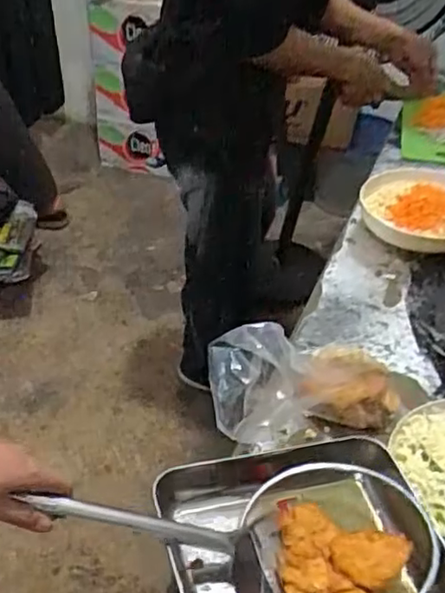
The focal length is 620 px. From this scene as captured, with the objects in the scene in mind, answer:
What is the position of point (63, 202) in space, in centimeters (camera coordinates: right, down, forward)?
(-66.8, -37.9, 263.0)

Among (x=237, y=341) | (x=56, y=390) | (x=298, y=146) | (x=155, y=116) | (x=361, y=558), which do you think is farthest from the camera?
(x=298, y=146)

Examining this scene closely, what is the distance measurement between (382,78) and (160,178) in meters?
1.579

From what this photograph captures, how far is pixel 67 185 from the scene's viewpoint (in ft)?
8.759

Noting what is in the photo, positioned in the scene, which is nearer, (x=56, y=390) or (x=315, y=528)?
(x=315, y=528)

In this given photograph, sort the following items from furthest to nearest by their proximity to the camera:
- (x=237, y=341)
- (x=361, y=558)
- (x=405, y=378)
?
(x=405, y=378) > (x=237, y=341) > (x=361, y=558)

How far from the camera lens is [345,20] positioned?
1345 mm

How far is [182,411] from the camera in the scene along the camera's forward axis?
1881 millimetres

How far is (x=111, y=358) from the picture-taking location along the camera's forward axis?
2.016 m

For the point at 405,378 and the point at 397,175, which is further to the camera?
the point at 397,175

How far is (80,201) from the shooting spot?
8.571 ft

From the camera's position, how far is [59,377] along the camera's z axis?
1.965 meters

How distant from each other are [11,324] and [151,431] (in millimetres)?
676

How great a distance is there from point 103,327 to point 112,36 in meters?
1.270

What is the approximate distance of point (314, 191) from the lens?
262.0cm

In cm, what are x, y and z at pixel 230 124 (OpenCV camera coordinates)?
(0.7, -36.3, 146.7)

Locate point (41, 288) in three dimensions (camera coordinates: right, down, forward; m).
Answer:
(-0.678, -0.025, 2.289)

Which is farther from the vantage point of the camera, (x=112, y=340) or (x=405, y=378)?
(x=112, y=340)

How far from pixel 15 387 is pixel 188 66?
3.778ft

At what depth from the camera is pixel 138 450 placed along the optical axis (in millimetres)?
1788

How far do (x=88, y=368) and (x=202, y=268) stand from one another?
19.11 inches

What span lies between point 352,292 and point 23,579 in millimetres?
1054

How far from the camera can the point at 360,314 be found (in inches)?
35.31
